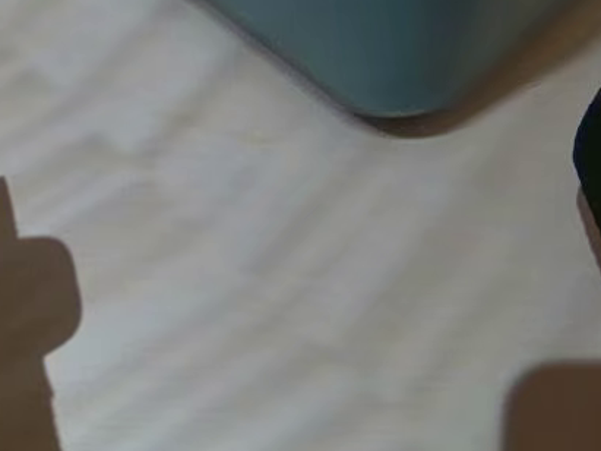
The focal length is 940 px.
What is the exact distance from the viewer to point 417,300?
0.142 m

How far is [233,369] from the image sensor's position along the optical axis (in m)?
0.138

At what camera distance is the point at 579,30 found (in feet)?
0.539

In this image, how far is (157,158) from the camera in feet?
0.498

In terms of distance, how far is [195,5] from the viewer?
0.167 m

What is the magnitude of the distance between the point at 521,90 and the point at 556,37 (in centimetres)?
1.3

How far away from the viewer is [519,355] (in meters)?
0.139

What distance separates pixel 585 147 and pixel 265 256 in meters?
0.050

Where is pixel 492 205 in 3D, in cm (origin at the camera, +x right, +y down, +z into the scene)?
(2.8, -0.3, 14.8)

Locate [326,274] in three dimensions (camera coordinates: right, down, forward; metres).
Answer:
(0.003, 0.007, 0.144)

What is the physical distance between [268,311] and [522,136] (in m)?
0.049

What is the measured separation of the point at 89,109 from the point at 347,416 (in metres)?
0.066

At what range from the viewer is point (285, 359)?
0.138 meters

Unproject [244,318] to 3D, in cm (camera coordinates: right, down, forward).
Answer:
(-0.9, 1.4, 14.1)

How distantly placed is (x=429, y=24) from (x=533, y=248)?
37 mm

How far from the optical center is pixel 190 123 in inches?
6.09

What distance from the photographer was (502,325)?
141 mm
